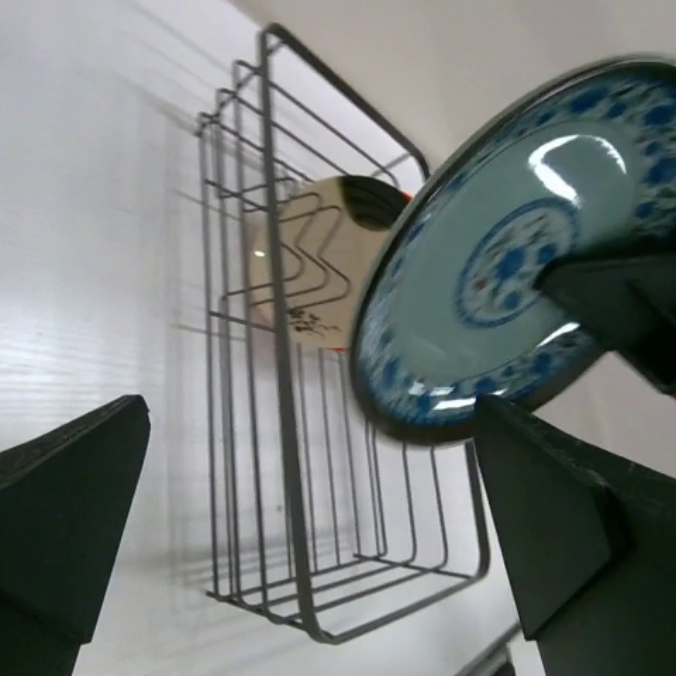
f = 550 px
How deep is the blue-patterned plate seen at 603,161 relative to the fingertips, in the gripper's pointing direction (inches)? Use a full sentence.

In the pointing direction, the distance still to close between the jaws and the blue-patterned plate seen at 603,161 is 2.9 in.

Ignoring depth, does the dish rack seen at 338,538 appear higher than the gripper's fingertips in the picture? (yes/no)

No.

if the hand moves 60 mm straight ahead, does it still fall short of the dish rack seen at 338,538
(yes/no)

Yes

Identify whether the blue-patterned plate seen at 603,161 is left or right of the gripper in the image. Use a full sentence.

To line up with the blue-patterned plate seen at 603,161, the gripper must shift right.

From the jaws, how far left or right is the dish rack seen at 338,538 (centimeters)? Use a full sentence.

Measured left/right from the fingertips, the dish rack seen at 338,538 sits 1.6 cm to the right.

